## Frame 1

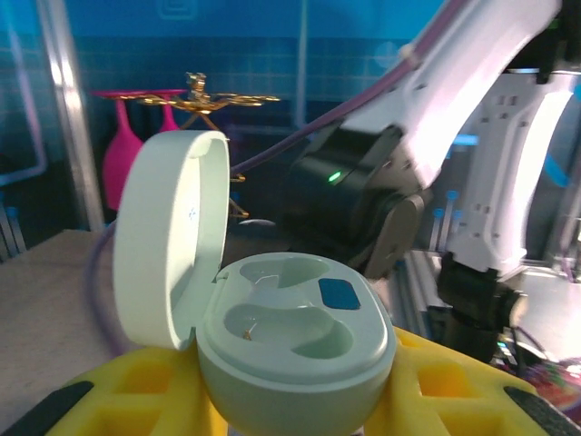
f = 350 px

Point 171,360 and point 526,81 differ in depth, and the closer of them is point 171,360.
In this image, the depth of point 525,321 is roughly 53.0 centimeters.
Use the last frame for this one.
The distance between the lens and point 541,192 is 66.2 centimeters.
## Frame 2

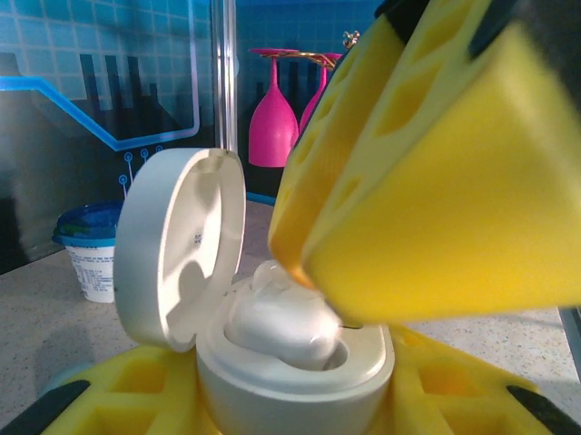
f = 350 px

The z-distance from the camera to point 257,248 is 59.9 centimeters.
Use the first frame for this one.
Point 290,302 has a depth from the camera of 7.1 centimeters.
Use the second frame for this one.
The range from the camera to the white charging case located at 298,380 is 5.5 centimeters.
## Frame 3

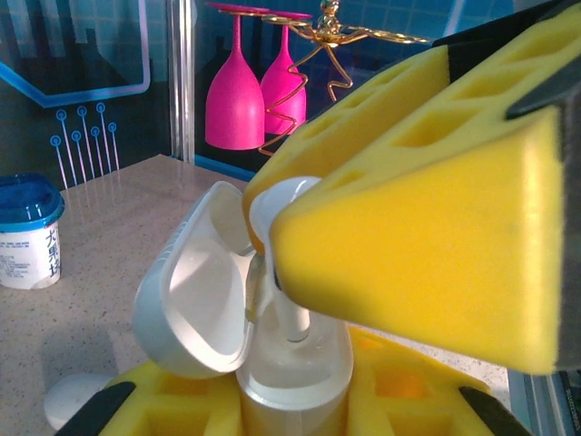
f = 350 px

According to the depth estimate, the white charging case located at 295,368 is 5.9 centimeters from the camera.
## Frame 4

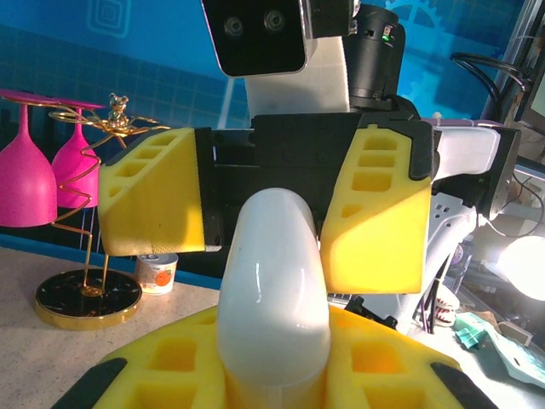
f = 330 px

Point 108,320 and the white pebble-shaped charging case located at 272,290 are 52.1 centimeters apart.
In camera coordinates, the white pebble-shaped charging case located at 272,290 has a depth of 6.2 centimeters.
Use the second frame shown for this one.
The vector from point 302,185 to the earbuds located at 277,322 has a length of 2.8 centimeters.
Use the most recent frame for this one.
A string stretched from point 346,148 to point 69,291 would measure 54.1 centimeters.
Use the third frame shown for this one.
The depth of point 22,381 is 30.9 centimeters.
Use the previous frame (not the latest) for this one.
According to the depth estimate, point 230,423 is 5.3 centimeters from the camera.
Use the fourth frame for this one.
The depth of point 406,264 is 8.8 centimeters.
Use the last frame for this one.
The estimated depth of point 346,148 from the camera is 14.5 centimeters.
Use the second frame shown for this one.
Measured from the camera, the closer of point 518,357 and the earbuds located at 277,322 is the earbuds located at 277,322.
